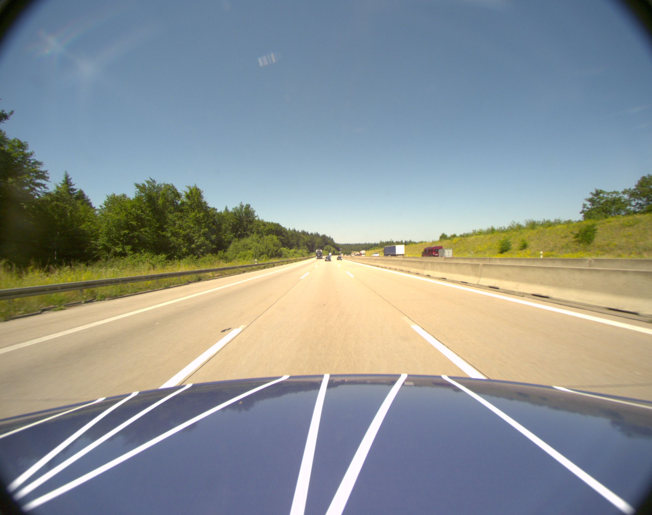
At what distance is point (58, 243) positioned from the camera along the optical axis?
35.3m

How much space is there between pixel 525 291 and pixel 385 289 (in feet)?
16.6

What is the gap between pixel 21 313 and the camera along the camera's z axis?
682 centimetres

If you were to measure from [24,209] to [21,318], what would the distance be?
127 feet

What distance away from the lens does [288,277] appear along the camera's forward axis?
60.2 ft

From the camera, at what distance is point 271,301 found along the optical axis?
877cm

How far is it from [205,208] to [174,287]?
4600 centimetres

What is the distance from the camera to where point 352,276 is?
17.9 metres

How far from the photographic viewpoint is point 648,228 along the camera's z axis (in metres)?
25.3

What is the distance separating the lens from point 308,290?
443 inches

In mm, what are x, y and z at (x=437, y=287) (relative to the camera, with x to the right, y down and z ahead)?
(5278, 1311, 10982)

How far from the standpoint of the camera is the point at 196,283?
53.1 ft

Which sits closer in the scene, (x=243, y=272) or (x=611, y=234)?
(x=243, y=272)

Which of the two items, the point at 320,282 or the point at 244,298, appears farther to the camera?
the point at 320,282

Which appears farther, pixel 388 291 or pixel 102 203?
pixel 102 203

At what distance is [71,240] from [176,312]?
1858 inches

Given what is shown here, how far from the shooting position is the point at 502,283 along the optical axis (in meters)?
9.08

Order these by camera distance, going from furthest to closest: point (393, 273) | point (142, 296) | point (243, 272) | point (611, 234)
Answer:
point (611, 234) > point (243, 272) > point (393, 273) > point (142, 296)

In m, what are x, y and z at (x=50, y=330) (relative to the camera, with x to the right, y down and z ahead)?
(-7.09, 1.79, 5.86)

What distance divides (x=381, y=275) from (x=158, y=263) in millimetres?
19523

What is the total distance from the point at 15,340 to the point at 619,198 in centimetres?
8590

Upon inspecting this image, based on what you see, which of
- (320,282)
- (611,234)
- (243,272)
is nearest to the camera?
(320,282)

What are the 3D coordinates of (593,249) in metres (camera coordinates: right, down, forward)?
(32.29, -1.28, 27.83)
